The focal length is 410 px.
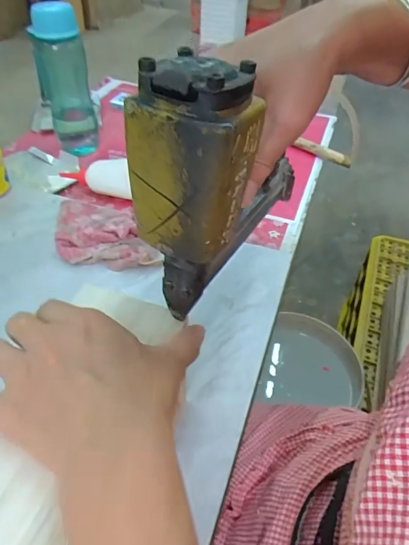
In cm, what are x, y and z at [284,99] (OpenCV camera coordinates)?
(4.8, -10.5, 24.8)

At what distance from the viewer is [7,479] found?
21.9cm

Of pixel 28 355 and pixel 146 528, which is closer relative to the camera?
pixel 146 528

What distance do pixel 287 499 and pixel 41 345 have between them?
0.832ft

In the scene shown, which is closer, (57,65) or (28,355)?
(28,355)

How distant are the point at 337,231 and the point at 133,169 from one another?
5.351 ft

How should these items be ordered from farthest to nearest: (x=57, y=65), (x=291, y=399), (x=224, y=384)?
1. (x=291, y=399)
2. (x=57, y=65)
3. (x=224, y=384)

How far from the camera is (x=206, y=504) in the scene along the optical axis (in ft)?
1.085

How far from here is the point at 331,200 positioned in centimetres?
199.4

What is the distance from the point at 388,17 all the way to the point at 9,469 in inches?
13.53

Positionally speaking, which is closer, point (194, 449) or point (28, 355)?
point (28, 355)

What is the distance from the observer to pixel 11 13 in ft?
4.260

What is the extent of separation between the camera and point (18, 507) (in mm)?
211

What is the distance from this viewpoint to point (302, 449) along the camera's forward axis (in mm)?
433

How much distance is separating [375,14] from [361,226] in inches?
65.23

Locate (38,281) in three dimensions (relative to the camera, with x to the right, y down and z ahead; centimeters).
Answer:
(-20.2, 1.1, 49.9)

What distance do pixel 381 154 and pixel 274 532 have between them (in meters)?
1.844

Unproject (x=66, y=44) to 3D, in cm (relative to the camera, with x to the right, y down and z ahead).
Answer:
(-22.0, -36.4, 65.0)

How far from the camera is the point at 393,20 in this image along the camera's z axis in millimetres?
255

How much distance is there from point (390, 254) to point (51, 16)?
3.257 ft

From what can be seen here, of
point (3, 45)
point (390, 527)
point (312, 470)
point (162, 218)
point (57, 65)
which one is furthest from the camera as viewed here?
point (3, 45)

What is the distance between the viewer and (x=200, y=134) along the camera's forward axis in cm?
18.7

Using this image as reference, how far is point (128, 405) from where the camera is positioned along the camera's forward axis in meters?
0.196
